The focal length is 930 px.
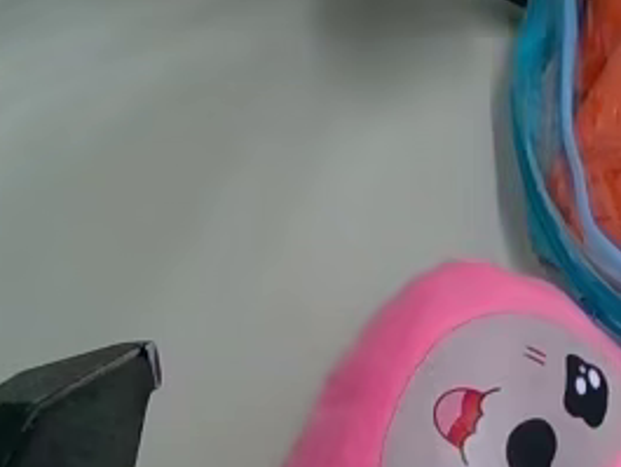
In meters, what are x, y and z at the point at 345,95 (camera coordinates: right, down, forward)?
(0.015, -0.053, 0.366)

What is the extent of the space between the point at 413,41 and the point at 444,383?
23.7 cm

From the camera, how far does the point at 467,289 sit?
0.195m

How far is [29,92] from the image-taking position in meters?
0.396

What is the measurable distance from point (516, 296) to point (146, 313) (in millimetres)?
145

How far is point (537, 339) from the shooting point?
18.2cm

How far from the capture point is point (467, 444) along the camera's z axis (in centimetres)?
16.6

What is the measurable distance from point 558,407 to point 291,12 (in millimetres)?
278

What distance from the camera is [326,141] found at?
0.348 m

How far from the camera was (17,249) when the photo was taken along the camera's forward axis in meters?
0.332

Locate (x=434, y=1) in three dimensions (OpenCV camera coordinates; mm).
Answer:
(54, -100, 402)

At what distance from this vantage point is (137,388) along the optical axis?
0.335 ft

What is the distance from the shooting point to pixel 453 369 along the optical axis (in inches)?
6.92

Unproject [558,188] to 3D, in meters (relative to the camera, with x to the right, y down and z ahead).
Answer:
(0.073, -0.013, 0.266)

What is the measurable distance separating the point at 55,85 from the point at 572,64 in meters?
0.210

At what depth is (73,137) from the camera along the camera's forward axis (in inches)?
14.63
